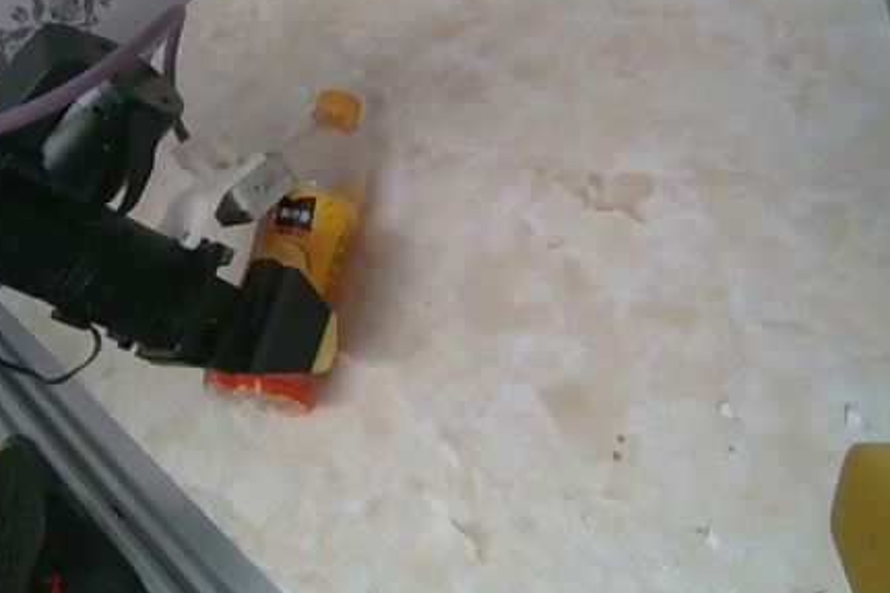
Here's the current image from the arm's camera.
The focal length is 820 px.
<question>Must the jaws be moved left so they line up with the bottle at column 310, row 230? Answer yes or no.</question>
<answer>Yes.</answer>
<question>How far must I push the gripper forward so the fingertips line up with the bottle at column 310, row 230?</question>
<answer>0.352 metres.</answer>
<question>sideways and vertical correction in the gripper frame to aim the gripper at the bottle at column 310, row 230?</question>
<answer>0.071 metres to the left, 0.165 metres down.</answer>
